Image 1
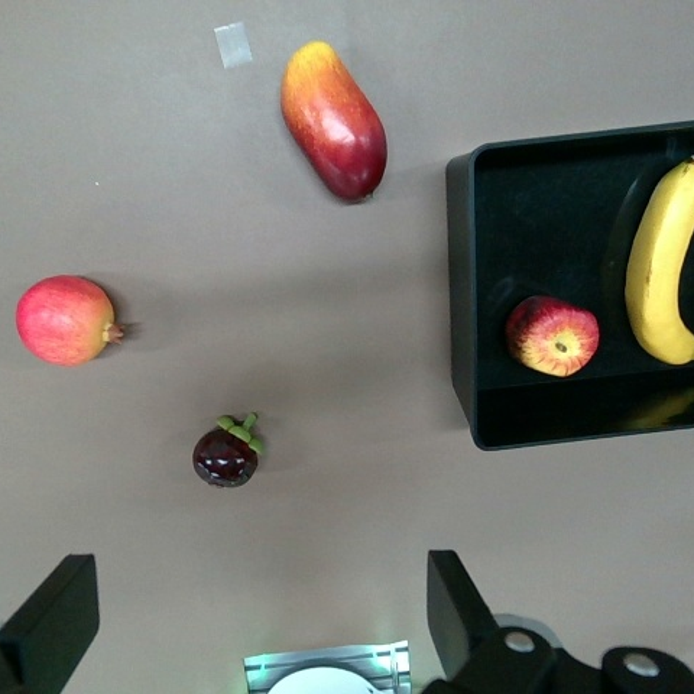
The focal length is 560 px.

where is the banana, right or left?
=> Right.
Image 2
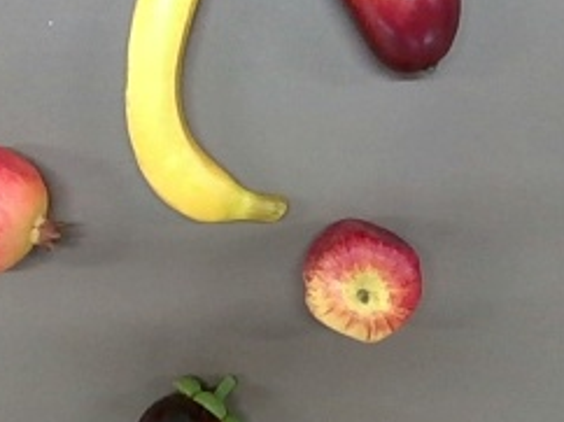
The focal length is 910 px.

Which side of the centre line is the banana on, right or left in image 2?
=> Left.
